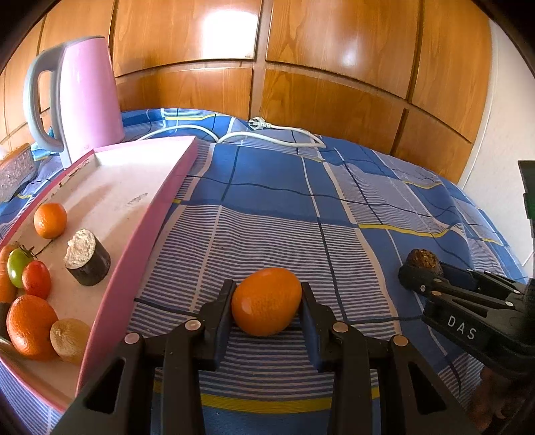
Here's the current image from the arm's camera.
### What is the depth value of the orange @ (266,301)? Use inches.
Its depth is about 3.6in.

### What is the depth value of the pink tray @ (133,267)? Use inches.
Its depth is about 4.0in.

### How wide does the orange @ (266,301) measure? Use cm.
Something like 3.9cm.

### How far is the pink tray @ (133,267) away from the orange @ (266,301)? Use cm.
Roughly 7.9cm in a straight line.

